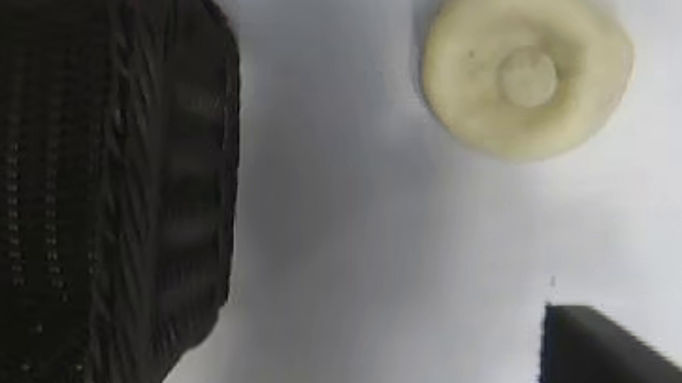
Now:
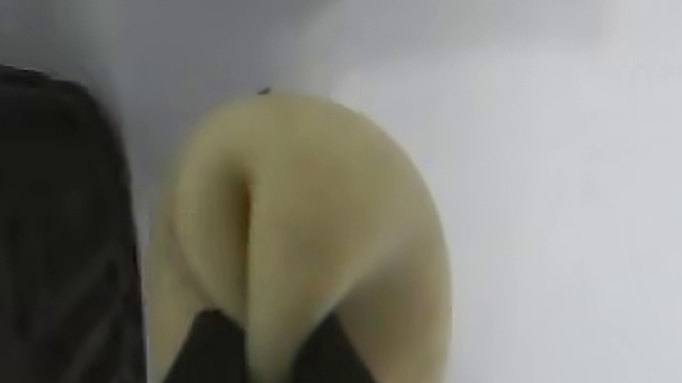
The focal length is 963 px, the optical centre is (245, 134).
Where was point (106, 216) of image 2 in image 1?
[215, 70]
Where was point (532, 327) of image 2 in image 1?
[558, 181]
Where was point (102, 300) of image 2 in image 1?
[207, 116]
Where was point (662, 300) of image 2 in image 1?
[665, 145]
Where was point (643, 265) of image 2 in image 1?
[648, 115]
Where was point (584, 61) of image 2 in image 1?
out of view
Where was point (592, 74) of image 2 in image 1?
out of view
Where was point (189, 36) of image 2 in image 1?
out of view
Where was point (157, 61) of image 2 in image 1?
out of view
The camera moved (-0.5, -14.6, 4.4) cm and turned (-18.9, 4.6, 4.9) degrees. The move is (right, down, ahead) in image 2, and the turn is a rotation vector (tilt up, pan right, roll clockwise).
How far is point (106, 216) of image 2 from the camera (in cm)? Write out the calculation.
Match in image 1: (215, 70)
Lens distortion: small
Corrected for the turn = (215, 70) rotated by (18.9, -4.6, -4.9) degrees = (111, -263)
Shift in y = -263 − 216 = -479 px
Pixels from centre = -263 − 134 = -397 px
Depth = (focal length × move down − pixels from centre × move ahead) / shift = (963 × (-14.6) − (-397) × 4.4) / (-479) = (-14059.8 − (-1746.8)) / (-479) = -12313 / (-479) = 25.7 cm
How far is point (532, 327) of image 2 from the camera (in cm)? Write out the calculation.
Match in image 1: (558, 181)
Lens distortion: small
Corrected for the turn = (558, 181) rotated by (18.9, -4.6, -4.9) degrees = (475, -166)
Shift in y = -166 − 327 = -493 px
Pixels from centre = -166 − 134 = -300 px
Depth = (focal length × move down − pixels from centre × move ahead) / shift = (963 × (-14.6) − (-300) × 4.4) / (-493) = (-14059.8 − (-1320)) / (-493) = -12739.8 / (-493) = 25.8 cm
